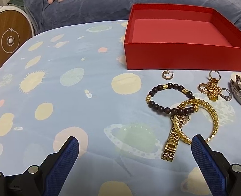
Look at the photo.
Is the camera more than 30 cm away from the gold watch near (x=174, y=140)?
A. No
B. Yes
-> A
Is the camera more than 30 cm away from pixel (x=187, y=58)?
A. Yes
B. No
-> B
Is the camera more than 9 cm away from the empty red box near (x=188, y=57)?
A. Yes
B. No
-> A
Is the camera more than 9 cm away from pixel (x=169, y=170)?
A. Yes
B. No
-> A
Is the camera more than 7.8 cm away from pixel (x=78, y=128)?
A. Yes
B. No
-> A
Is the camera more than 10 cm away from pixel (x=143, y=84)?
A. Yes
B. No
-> A
